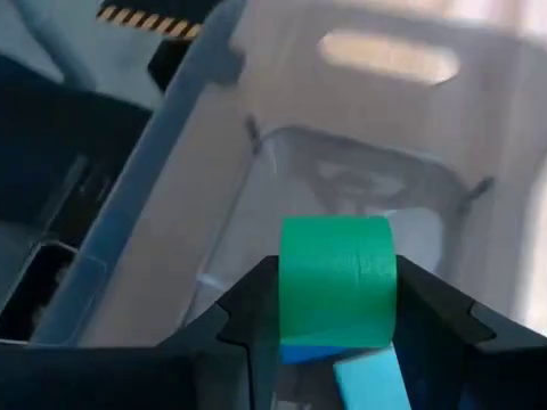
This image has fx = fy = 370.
For the log: distance between the green cylinder @ x=336, y=279 and the spot at x=227, y=175?
5.2 inches.
For the log: distance between the spot at x=252, y=155 and the spot at x=188, y=251?
2.5 inches.
For the log: distance between the spot at x=50, y=298 and the spot at x=17, y=141?
15.8 inches.
For the log: distance between the spot at x=413, y=376 and the spot at x=150, y=211?
6.4 inches.
Of the two, the green cylinder @ x=336, y=279 and the spot at x=50, y=298, which one is farther back?
The spot at x=50, y=298.
Given the spot at x=150, y=211 and the spot at x=413, y=376, return the one closer to the camera.
The spot at x=413, y=376.
Depth estimate for the spot at x=252, y=155, please.
8.4 inches.
In this picture, how far from the camera is the spot at x=188, y=251?
7.7 inches.
